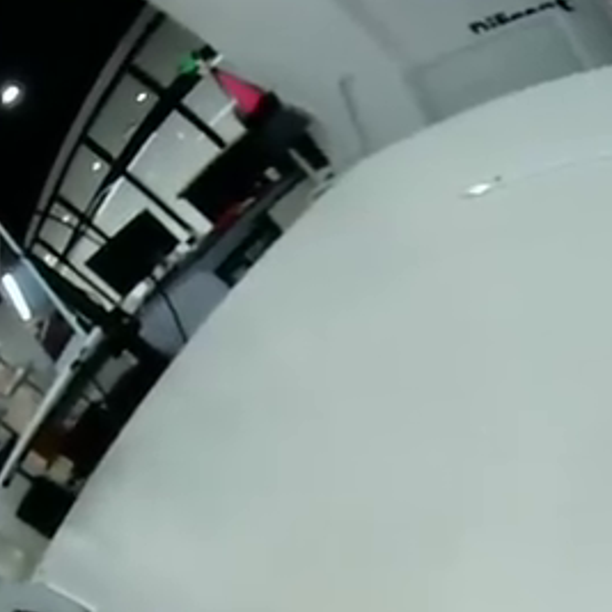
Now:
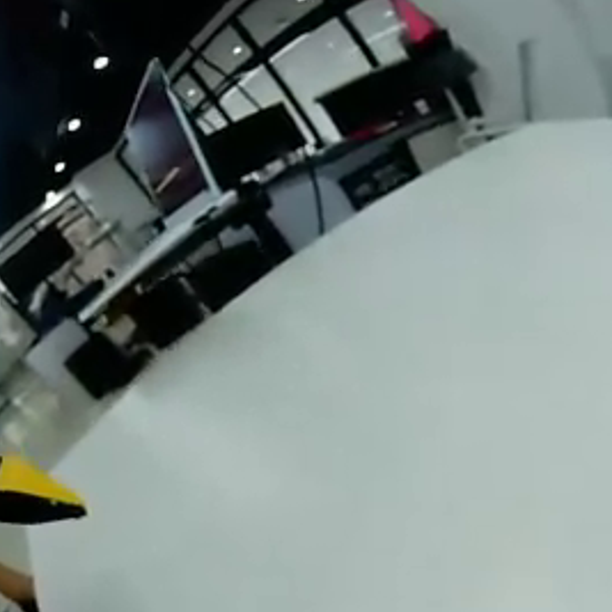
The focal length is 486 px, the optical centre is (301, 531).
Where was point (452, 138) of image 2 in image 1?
[304, 196]
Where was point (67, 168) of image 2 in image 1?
out of view
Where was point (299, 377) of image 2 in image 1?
[168, 489]
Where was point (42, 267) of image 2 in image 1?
out of view
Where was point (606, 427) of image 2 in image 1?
[385, 453]
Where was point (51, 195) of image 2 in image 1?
out of view
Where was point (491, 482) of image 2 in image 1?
[296, 539]
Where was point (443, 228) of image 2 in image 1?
[276, 304]
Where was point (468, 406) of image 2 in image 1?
[281, 476]
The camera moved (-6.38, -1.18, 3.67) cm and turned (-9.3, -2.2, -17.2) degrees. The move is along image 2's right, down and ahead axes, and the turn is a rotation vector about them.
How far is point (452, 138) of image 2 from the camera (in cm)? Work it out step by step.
In image 1: (304, 196)
Lens distortion: too large to triangulate
Depth ≈ 157.9 cm
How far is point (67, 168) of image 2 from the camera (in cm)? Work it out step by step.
In image 1: out of view, so can't triangulate
Depth ≈ 358.5 cm
